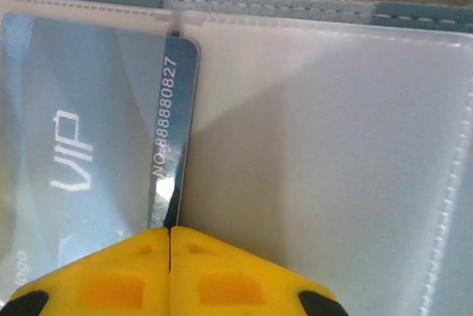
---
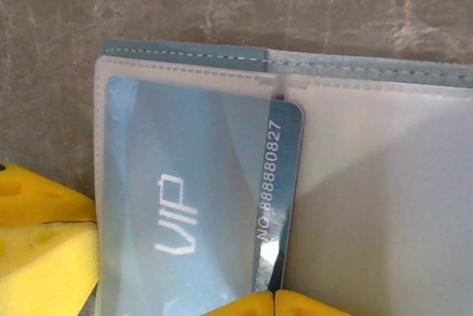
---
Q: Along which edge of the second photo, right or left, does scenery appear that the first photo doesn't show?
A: left
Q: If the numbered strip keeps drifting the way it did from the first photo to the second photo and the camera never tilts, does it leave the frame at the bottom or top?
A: bottom
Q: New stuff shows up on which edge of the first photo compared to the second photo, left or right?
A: right
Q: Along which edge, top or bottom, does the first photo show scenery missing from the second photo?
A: bottom
